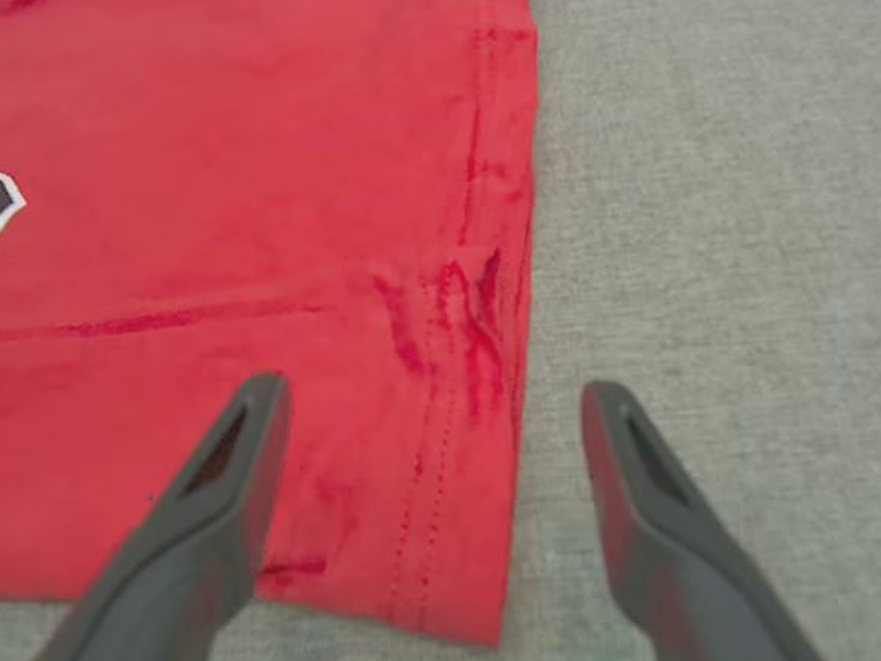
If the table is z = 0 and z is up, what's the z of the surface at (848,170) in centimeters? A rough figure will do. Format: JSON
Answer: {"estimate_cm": 0}
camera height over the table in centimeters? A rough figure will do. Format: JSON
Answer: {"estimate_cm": 13}
